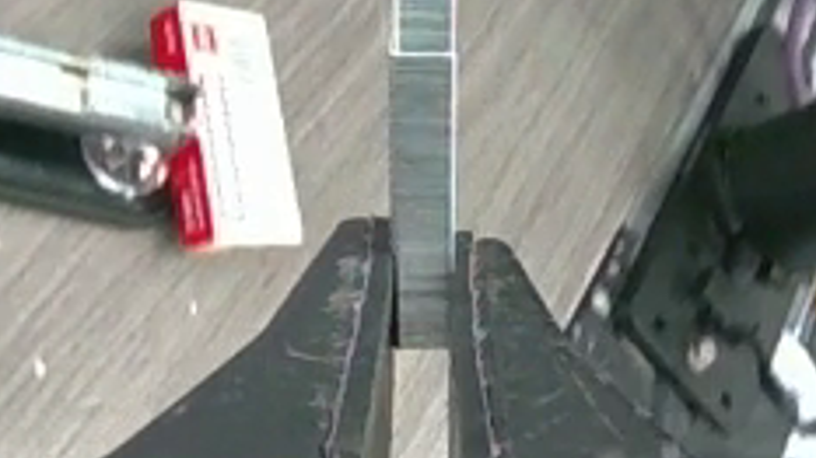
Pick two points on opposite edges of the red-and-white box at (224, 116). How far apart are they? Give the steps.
Physical size ≈ 6.9 cm
Edge pixels: (210, 5), (240, 244)
Size in the image = √((240 − 210)² + (244 − 5)²) = 241 px
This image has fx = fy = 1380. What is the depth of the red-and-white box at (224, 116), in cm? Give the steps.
Distance = focal length × physical size / size in the image = 1380 × 6.9 / 241 = 39.5 cm
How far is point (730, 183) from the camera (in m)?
0.536
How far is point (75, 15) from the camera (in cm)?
38.8
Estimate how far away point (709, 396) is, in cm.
49.9
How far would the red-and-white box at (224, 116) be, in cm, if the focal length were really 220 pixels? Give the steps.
Distance = focal length × physical size / size in the image = 220 × 6.9 / 241 = 6.3 cm
